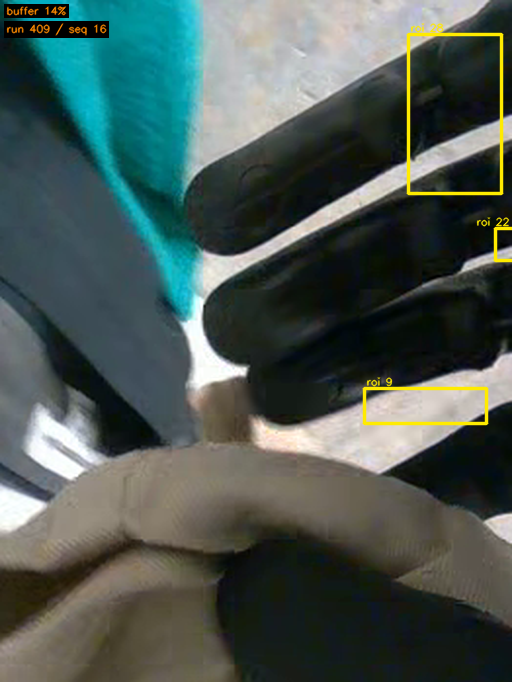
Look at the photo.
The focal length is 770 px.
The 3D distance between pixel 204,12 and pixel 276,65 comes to 6.4 centimeters.
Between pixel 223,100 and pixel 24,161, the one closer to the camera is pixel 24,161.
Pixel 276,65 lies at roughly 57.8 centimeters from the camera.
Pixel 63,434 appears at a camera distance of 24.6 centimeters.
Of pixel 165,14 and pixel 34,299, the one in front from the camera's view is pixel 34,299.
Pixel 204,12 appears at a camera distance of 57.4 centimeters.
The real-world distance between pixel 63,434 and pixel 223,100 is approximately 40.0 centimeters.
